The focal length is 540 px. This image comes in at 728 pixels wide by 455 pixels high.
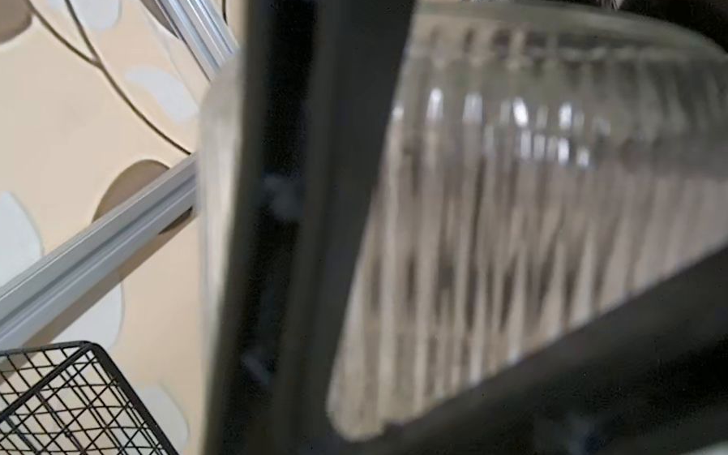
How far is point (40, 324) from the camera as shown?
1.331 feet

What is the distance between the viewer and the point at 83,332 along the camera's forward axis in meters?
0.439

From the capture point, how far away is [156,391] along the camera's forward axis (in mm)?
473

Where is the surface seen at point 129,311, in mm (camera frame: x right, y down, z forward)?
(-182, 64, 474)

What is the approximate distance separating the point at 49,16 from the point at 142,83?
8.1 centimetres

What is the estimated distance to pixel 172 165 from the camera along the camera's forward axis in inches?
21.67

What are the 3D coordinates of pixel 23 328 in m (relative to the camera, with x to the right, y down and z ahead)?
(-0.216, 0.063, 0.396)

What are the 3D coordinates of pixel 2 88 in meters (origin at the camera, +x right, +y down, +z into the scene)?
(-0.257, -0.094, 0.454)

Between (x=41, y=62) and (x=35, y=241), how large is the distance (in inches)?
5.50

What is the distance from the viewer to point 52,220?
0.454m

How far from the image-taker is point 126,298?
18.70 inches

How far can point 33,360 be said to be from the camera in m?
0.394

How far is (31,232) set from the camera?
438 millimetres

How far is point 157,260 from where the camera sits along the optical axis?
1.662 feet
